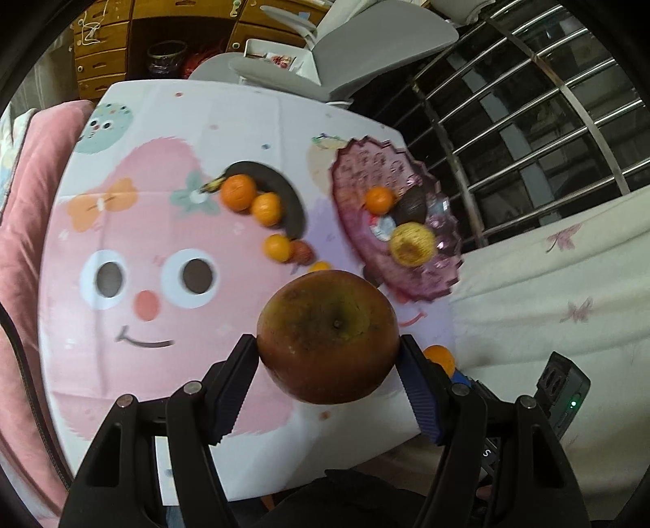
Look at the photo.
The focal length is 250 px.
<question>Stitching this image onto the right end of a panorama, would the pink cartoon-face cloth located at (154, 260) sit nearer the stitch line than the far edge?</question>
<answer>yes</answer>
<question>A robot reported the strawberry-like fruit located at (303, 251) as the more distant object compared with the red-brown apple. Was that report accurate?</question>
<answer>yes</answer>
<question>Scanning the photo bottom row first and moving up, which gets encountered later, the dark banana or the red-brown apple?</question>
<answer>the dark banana</answer>
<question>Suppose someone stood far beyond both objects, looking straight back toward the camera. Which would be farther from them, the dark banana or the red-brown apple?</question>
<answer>the red-brown apple</answer>
